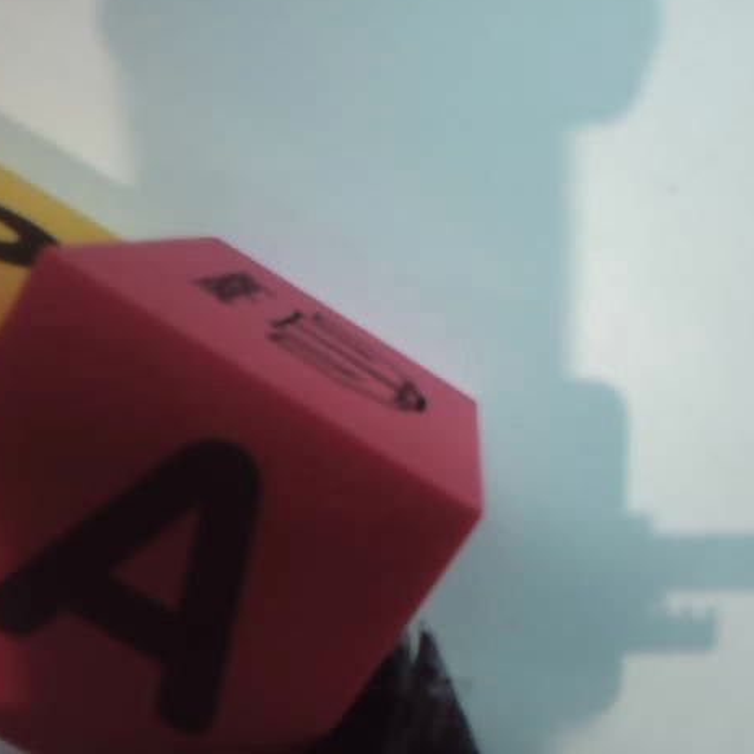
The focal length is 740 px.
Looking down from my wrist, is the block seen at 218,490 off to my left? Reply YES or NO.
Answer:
YES
